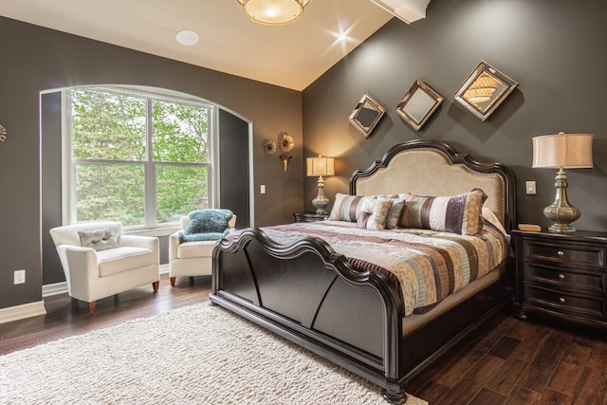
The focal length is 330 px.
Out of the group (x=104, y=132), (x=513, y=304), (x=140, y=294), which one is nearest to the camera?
(x=513, y=304)

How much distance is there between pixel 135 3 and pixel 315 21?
1.90 meters

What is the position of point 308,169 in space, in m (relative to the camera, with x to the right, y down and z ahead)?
(0.07, -0.47, 4.76)

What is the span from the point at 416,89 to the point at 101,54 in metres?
3.46

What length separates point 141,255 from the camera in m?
3.49

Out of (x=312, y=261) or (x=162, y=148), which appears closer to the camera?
(x=312, y=261)

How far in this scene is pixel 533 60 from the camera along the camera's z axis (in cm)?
308

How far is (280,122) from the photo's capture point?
200 inches

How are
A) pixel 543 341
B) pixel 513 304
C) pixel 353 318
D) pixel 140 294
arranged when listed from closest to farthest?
pixel 353 318, pixel 543 341, pixel 513 304, pixel 140 294

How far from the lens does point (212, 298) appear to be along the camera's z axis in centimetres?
313

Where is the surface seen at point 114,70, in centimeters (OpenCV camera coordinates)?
(-202, -141, 356)

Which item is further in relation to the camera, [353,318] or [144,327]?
[144,327]

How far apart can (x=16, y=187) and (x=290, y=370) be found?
2963mm

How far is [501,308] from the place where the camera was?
9.39ft

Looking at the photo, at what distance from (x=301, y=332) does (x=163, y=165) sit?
3475 mm

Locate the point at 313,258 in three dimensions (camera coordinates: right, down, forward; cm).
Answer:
(6, 36, 217)

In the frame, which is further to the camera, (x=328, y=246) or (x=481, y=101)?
(x=481, y=101)

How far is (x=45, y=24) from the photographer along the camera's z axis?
3.12 metres

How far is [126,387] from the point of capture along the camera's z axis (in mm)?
1888

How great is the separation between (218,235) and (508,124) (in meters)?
3.39

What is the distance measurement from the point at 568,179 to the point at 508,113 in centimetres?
81

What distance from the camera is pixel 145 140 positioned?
459 centimetres

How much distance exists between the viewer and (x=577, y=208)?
2852 millimetres
